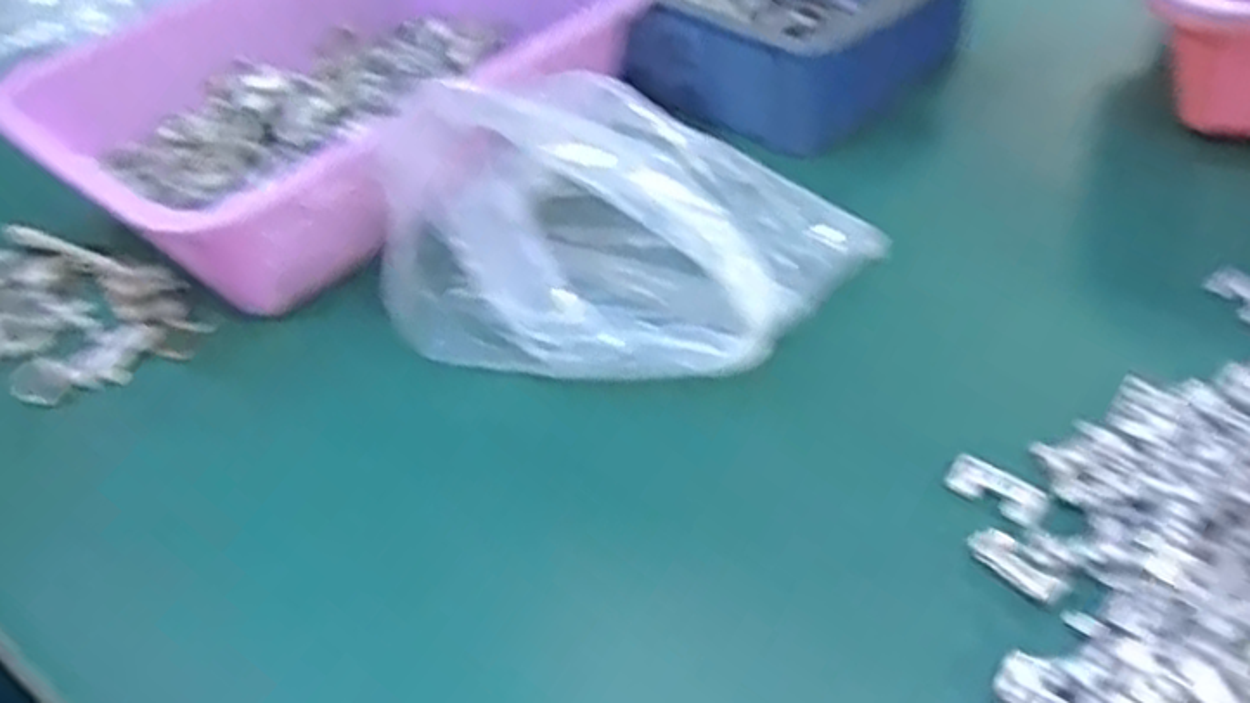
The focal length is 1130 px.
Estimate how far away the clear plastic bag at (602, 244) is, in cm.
50.3
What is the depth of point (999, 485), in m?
0.420
